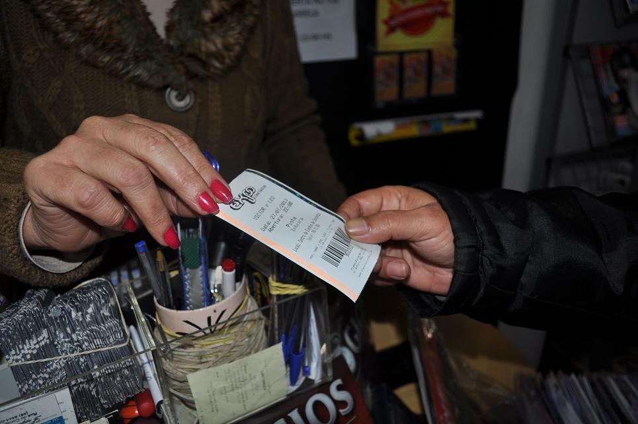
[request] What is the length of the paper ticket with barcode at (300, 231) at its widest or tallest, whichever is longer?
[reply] Somewhere around 15.6 cm.
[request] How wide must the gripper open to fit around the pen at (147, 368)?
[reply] About 0.9 cm across.
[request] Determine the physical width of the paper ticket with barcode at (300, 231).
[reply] Maybe 5.6 cm.
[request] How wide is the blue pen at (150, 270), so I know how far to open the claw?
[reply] Probably around 1.1 cm.
